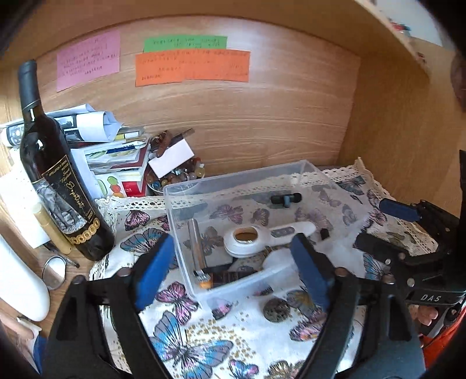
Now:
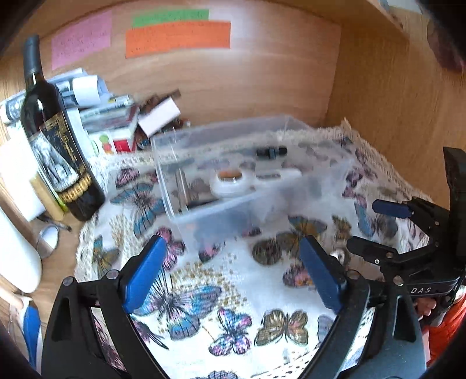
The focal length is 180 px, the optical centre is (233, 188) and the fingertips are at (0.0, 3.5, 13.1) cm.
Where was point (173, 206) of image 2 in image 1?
[186, 261]
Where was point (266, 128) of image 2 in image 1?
[281, 173]
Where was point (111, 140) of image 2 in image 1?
[120, 182]
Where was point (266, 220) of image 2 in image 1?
[277, 278]
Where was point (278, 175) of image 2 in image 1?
[293, 230]
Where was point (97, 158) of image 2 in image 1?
[105, 199]
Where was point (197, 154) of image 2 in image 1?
[210, 199]
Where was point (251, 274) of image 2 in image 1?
[260, 330]
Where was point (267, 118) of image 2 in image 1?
[282, 165]
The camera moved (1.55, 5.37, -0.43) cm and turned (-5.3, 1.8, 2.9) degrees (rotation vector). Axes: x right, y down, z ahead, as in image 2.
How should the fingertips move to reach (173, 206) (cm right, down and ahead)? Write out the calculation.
Same point in image 1: (186, 261)
Lens distortion: too large to triangulate
Depth by eye ≈ 23.4 cm
Right of the camera ≈ -8.1 cm
Down from the camera ≈ 2.4 cm
From the fingertips = (right, down, depth) - fingertips = (-8.1, 2.4, 23.4) - (0.0, 3.5, 13.1) = (-8.1, -1.1, 10.3) cm
If I closed now, would that point be between the fingertips? no
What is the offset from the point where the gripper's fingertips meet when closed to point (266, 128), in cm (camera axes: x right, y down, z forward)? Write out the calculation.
Same point in image 1: (281, 173)
Lens distortion: too large to triangulate
Depth by eye ≈ 33.2 cm
Right of the camera ≈ 6.5 cm
Down from the camera ≈ -11.7 cm
From the fingertips = (right, down, depth) - fingertips = (6.5, -11.7, 33.2) - (0.0, 3.5, 13.1) = (6.5, -15.2, 20.1) cm
If I closed now, would that point be between the fingertips? no
